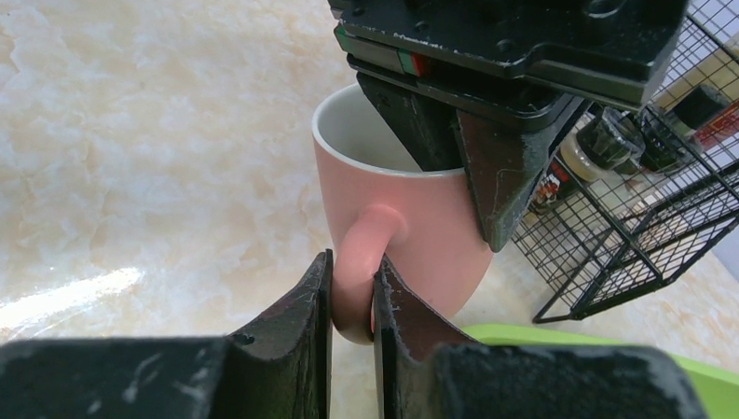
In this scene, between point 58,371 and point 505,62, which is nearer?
point 58,371

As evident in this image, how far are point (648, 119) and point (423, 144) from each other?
10.43 inches

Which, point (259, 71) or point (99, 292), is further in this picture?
point (259, 71)

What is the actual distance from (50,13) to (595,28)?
0.400 m

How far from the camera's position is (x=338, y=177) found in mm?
134

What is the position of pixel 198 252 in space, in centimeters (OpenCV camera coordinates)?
(-11.2, 2.8, 26.2)

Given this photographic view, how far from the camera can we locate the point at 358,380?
261mm

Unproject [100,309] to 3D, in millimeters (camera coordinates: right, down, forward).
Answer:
(-152, 56, 224)

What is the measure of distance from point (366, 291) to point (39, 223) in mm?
226

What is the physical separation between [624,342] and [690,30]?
272 mm

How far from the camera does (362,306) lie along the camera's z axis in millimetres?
119

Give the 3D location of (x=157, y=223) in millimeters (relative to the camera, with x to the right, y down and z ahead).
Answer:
(-139, 9, 261)

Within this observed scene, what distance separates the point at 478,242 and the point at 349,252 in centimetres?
5.3

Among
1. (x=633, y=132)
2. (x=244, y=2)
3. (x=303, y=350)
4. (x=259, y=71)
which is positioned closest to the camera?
(x=303, y=350)

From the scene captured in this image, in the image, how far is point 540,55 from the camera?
7.0 cm

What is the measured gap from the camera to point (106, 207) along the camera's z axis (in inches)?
9.97

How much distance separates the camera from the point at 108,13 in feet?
1.094

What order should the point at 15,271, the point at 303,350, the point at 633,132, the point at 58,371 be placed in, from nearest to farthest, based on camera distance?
the point at 58,371 < the point at 303,350 < the point at 15,271 < the point at 633,132

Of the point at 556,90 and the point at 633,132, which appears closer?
the point at 556,90

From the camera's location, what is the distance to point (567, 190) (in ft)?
1.024

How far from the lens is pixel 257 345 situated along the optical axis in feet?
0.229

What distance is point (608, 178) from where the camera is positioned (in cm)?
32.1

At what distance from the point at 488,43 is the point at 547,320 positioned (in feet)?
1.079
